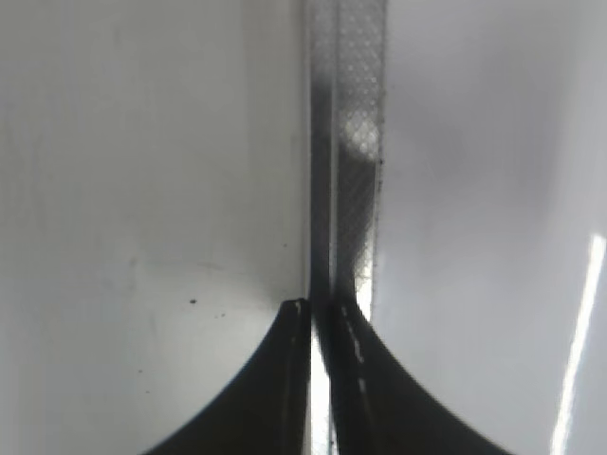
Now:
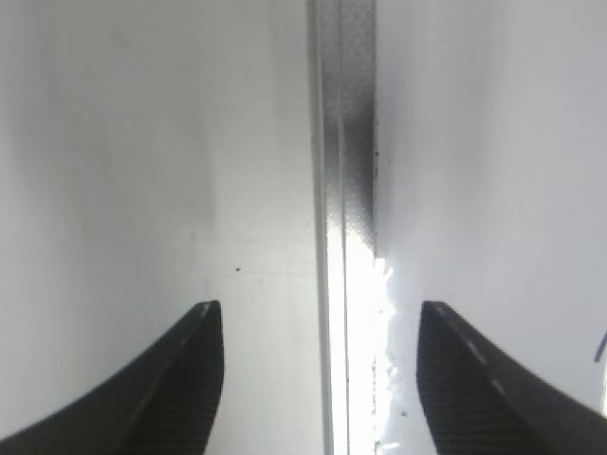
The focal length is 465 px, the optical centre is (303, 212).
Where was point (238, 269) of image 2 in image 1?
[193, 301]
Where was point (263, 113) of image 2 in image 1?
[229, 101]
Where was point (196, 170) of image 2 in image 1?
[138, 174]
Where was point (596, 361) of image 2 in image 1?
out of view
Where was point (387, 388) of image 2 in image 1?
hidden
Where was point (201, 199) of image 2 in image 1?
[145, 212]
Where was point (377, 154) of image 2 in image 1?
[381, 163]
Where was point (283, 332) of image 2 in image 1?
hidden
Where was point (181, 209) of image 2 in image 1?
[118, 225]
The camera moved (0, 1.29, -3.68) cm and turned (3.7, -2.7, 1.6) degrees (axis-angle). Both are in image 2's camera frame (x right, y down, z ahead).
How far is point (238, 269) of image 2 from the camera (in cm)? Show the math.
In image 1: (193, 301)
Lens distortion: small
With the camera's turn undone = (193, 301) rotated by (-3.7, 2.7, -1.6) degrees = (217, 334)
Shift in y = 334 - 269 = 65 px
Pixels from centre = 334 - 212 = 122 px
Depth = (focal length * move down - pixels from centre * move ahead) / shift = (465 * 1.29 - 122 * (-3.68)) / 65 = (599.85 - (-448.96)) / 65 = 1048.81 / 65 = 16.1 cm
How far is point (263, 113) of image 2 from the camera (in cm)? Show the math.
In image 1: (229, 101)
Lens distortion: small
With the camera's turn undone = (229, 101) rotated by (-3.7, 2.7, -1.6) degrees = (250, 135)
Shift in y = 135 - 113 = 22 px
Pixels from centre = 135 - 212 = -77 px
Depth = (focal length * move down - pixels from centre * move ahead) / shift = (465 * 1.29 - (-77) * (-3.68)) / 22 = (599.85 - 283.36) / 22 = 316.49 / 22 = 14.4 cm
